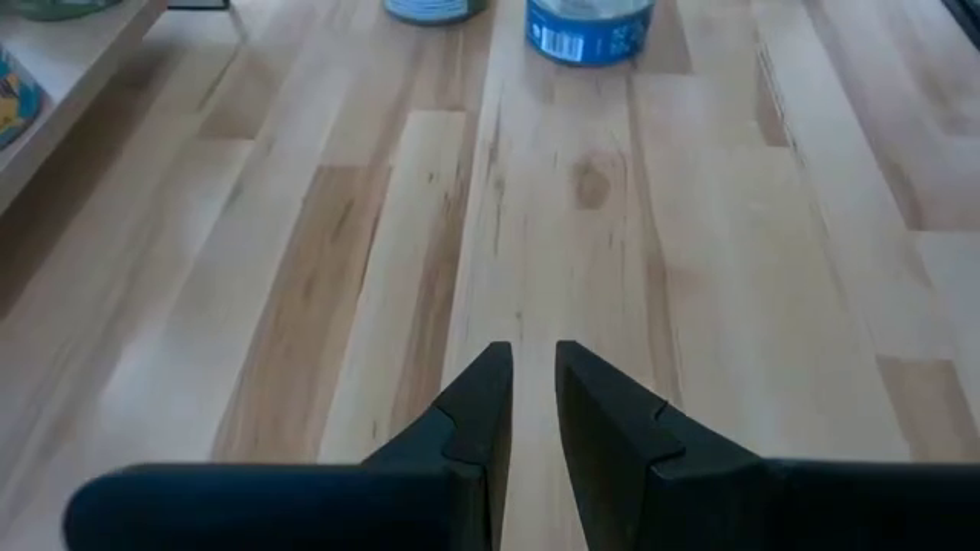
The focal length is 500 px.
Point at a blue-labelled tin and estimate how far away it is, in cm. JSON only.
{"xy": [584, 31], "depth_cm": 30.1}
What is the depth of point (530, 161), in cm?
27.5
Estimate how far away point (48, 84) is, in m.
0.255
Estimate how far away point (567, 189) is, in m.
0.263
